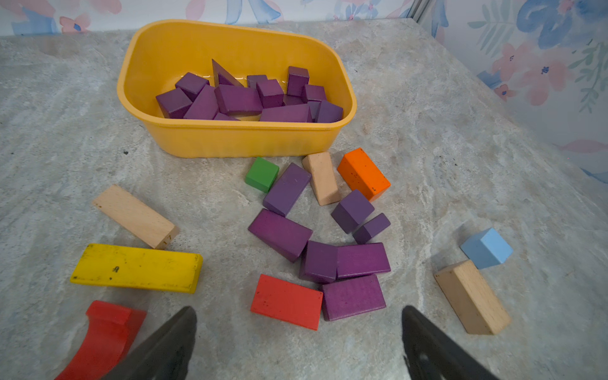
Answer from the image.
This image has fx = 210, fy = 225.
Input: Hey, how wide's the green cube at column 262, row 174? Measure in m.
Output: 0.030 meters
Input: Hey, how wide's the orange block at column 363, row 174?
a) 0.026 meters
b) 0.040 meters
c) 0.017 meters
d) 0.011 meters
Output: b
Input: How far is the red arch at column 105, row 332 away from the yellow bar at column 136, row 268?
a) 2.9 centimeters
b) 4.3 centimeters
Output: b
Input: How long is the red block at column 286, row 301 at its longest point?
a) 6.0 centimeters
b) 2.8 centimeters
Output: a
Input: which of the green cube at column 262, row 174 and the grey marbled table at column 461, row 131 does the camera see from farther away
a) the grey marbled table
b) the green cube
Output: a
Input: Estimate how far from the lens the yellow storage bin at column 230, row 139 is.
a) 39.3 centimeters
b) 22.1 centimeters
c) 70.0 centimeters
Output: b
